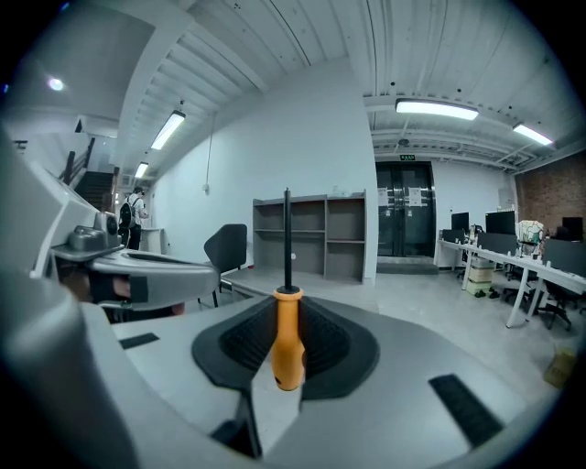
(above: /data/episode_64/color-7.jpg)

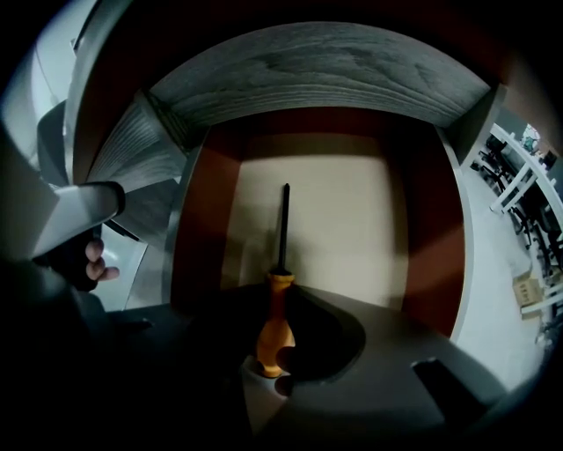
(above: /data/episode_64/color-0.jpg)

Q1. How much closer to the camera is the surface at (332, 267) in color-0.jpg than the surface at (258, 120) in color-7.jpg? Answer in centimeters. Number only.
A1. 117.0

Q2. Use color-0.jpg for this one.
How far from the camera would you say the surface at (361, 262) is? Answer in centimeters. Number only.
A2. 9.9

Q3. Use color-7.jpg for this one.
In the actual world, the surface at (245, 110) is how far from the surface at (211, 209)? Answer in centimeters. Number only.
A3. 136.1

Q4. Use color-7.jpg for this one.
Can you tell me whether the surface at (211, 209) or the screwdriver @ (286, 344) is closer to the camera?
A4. screwdriver @ (286, 344)

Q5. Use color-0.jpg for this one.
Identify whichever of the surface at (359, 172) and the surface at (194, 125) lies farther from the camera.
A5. surface at (359, 172)

